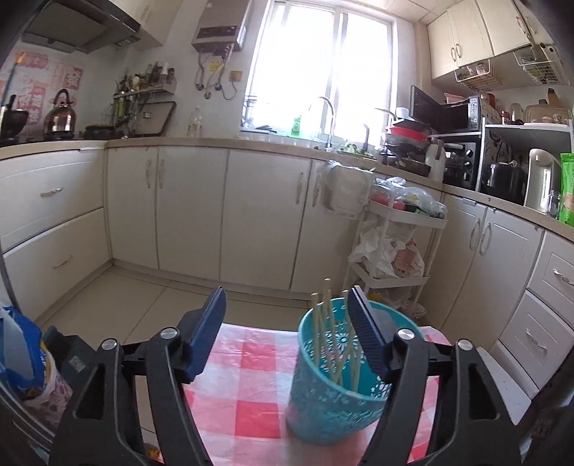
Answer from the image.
1. What distance separates the spot at (x=303, y=236) from the camera? (in centimetres) Roughly is fine.
104 cm from the camera.
2. How much greater is the camera distance to the spot at (x=182, y=86) than to the spot at (x=286, y=223)? (in centimetres) Roughly is fine.
Estimated 20 cm.
3. Need the closer of the spot at (x=197, y=225) and the spot at (x=203, y=113) to the camera.
That would be the spot at (x=197, y=225).
